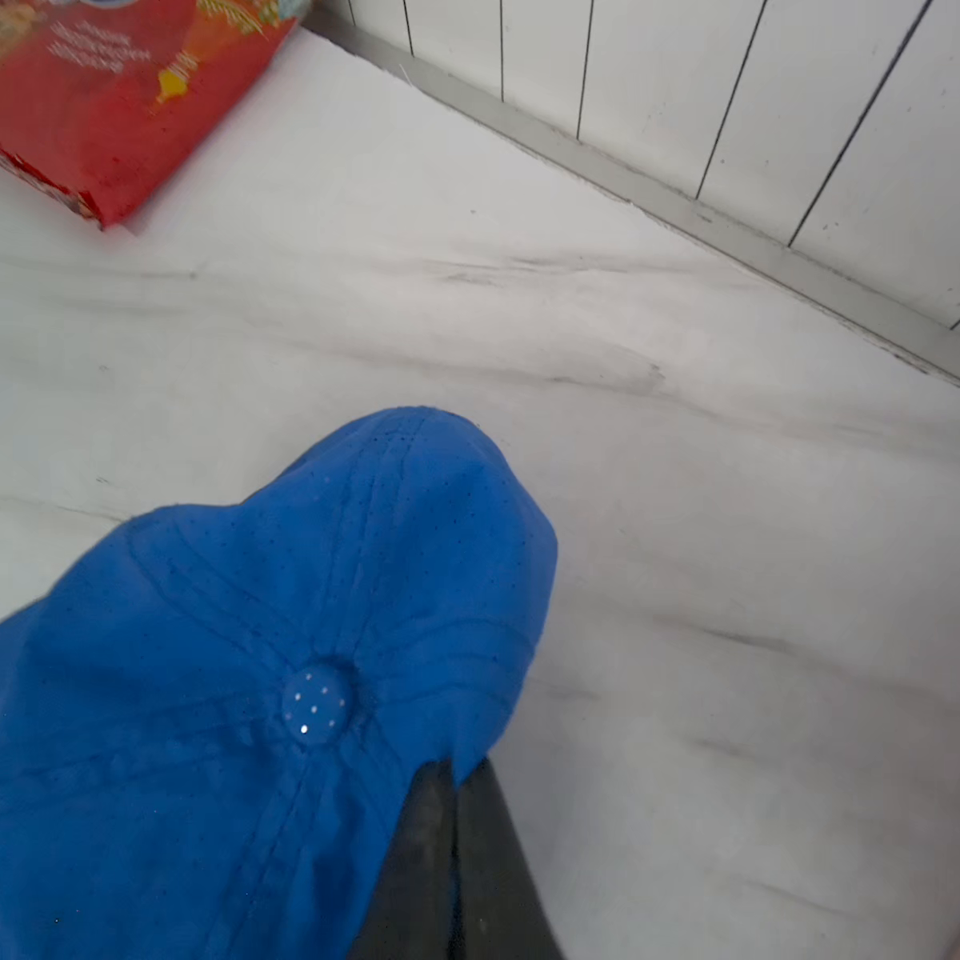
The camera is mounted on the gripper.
Question: Quick one: gripper-relative move to the baseball cap seen at [140, 778], all three components?
Answer: 5.6 centimetres left, then 0.1 centimetres up, then 0.0 centimetres forward

